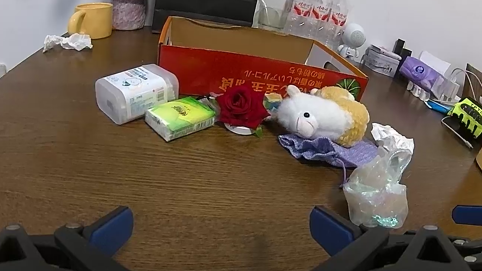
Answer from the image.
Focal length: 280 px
Would light from a torch held at the yellow mug have to travel right or left across the picture to reach the green tissue pack? right
If I'm facing the camera, should I look to my left or right of the green tissue pack to find the yellow mug? right
